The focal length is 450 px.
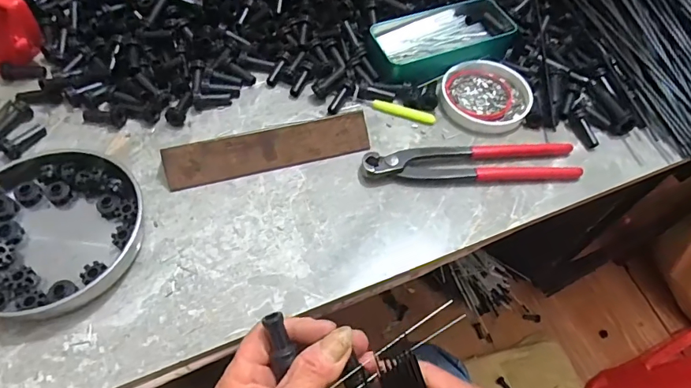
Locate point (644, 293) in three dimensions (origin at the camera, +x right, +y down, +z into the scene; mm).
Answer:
(837, 279, 1262)

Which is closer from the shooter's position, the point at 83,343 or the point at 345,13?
the point at 83,343

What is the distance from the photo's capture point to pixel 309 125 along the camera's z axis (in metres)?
0.413

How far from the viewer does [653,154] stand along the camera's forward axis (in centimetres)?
45.1

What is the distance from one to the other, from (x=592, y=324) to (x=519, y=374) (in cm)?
26.9

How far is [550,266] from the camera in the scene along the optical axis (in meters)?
0.975

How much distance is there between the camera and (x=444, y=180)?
41.1 cm

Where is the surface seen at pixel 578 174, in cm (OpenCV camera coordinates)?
(21.6, -1.8, 41.9)

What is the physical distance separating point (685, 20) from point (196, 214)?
0.574 metres

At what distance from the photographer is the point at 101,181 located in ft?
1.246

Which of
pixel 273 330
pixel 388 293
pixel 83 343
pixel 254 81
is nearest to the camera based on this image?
pixel 273 330

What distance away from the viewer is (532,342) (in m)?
1.139

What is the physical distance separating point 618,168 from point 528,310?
0.849m

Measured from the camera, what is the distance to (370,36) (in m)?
0.475

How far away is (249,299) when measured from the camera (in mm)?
343

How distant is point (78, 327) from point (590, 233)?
887 millimetres

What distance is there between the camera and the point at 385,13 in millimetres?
522

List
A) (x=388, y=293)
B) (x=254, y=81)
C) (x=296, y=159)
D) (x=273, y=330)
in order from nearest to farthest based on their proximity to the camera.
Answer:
(x=273, y=330) < (x=296, y=159) < (x=254, y=81) < (x=388, y=293)

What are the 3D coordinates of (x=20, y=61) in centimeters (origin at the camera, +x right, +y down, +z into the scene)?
(-34.3, -14.0, 47.7)

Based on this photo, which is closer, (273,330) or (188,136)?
(273,330)

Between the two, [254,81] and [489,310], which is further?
[489,310]

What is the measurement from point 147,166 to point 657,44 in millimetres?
563

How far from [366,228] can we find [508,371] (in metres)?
0.906
